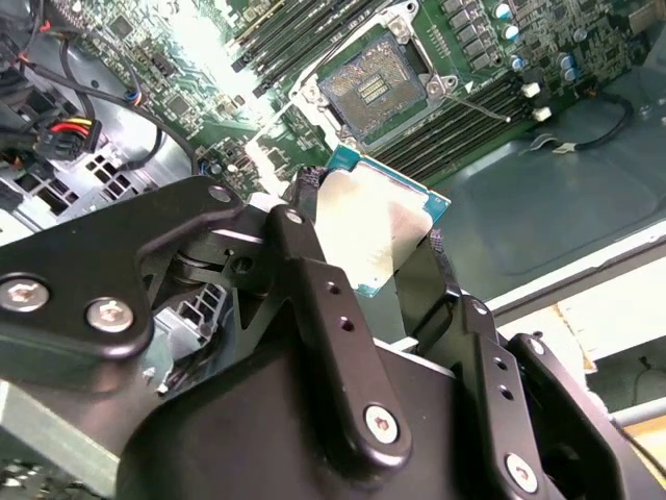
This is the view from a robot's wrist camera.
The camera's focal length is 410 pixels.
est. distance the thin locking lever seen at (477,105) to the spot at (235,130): 17.7 centimetres
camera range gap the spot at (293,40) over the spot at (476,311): 15.1 centimetres
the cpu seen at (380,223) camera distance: 14.6 centimetres
